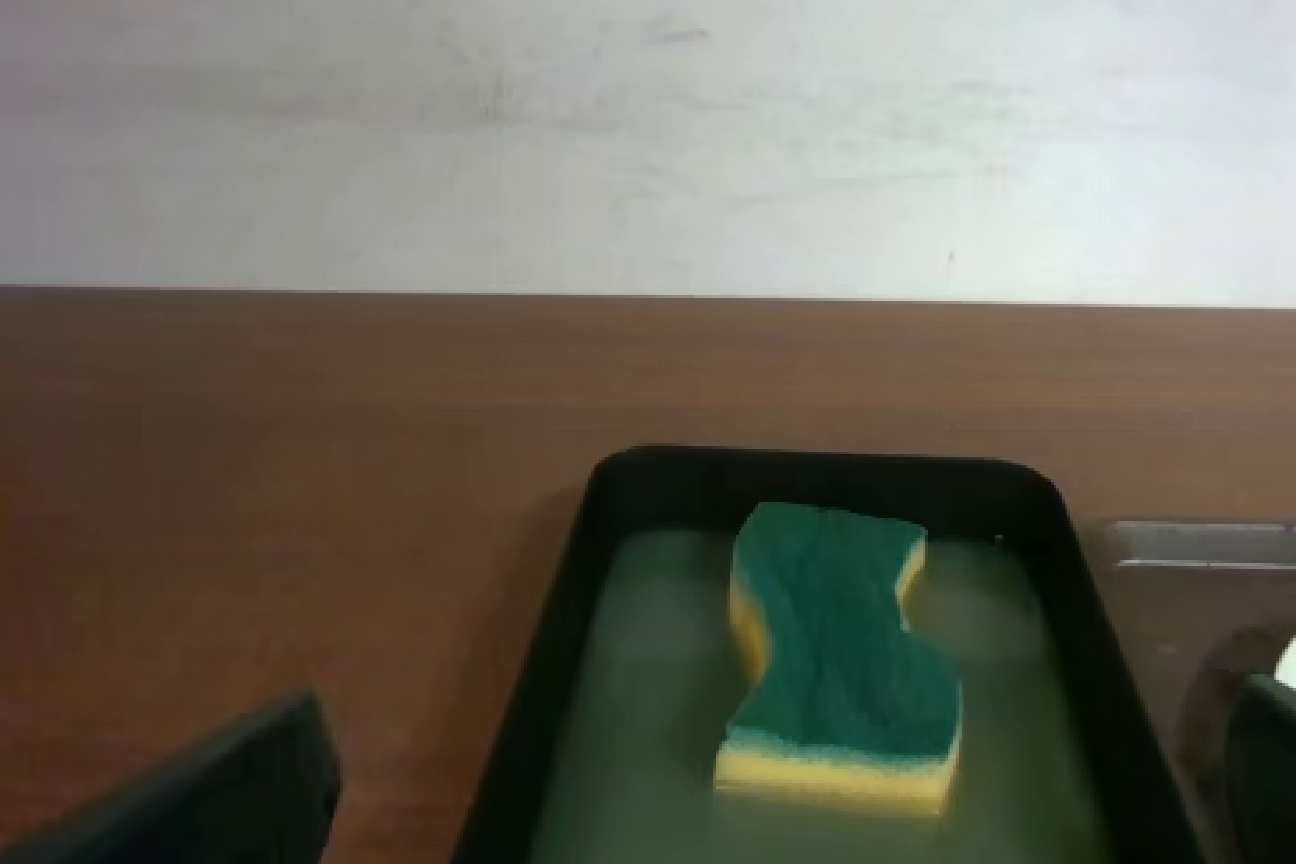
Q: Test: the sponge located at x=848, y=720 width greater than 2 in?
A: Yes
Q: distance from camera to the sponge located at x=848, y=720 in inches?
A: ~10.5 in
Q: What's the depth to the narrow dark green black-rimmed tray located at x=606, y=831 in inches?
A: ~10.3 in
